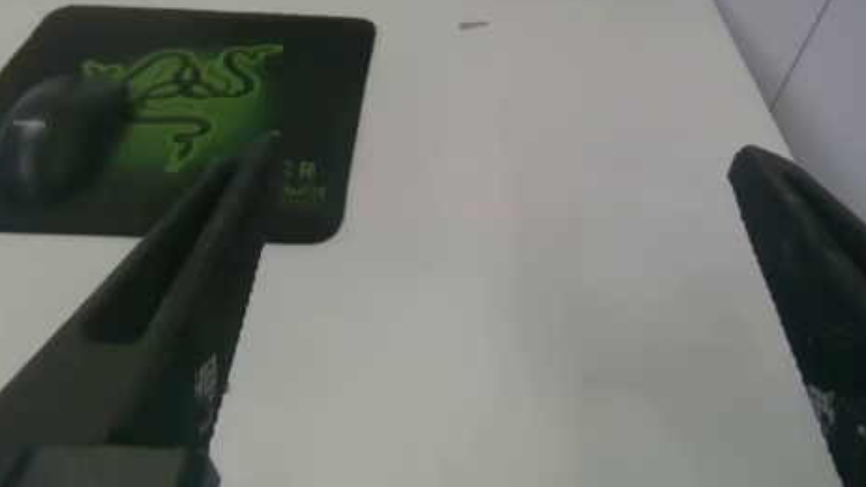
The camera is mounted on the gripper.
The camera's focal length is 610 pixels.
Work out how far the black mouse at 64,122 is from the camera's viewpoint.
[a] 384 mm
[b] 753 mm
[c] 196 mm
[a]
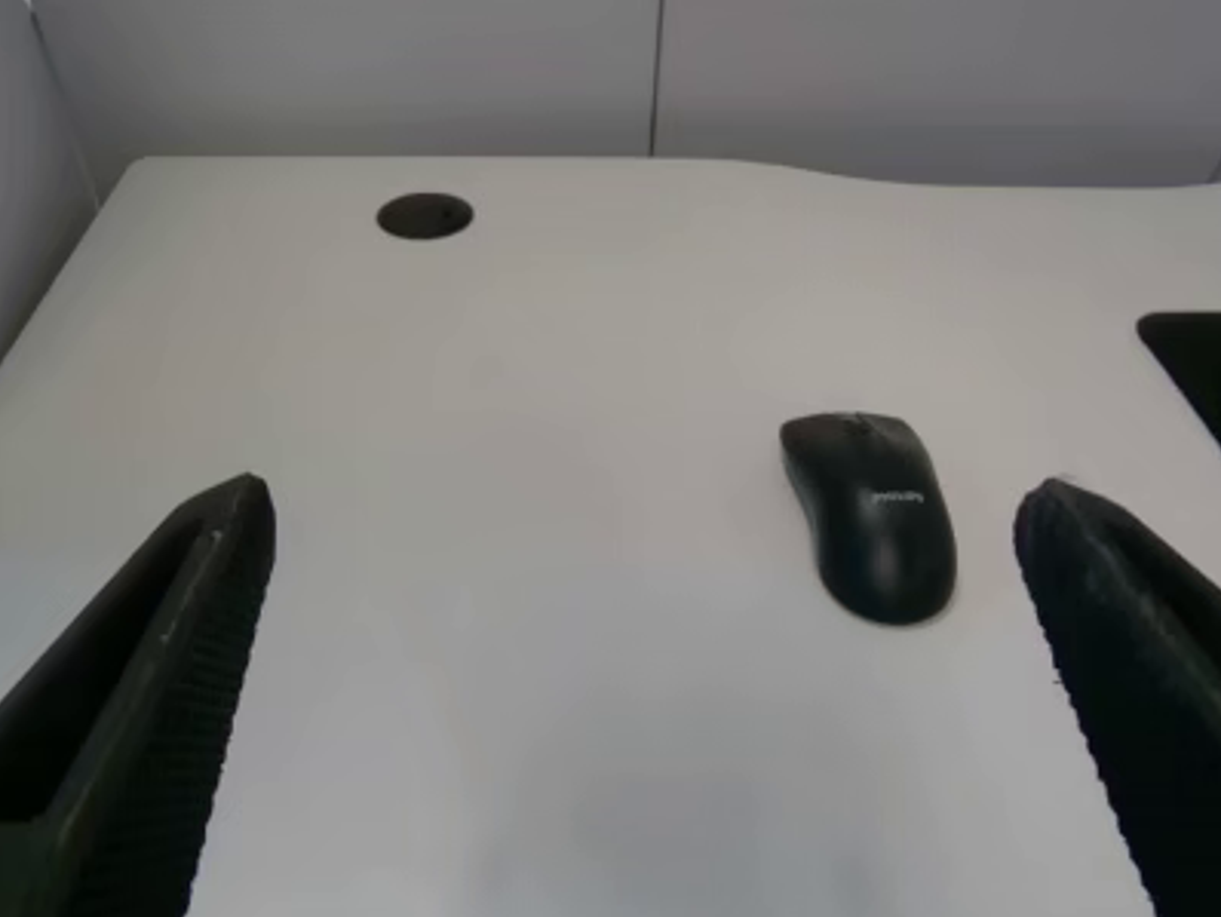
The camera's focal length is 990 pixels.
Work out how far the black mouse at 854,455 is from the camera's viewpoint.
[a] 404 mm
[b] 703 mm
[a]
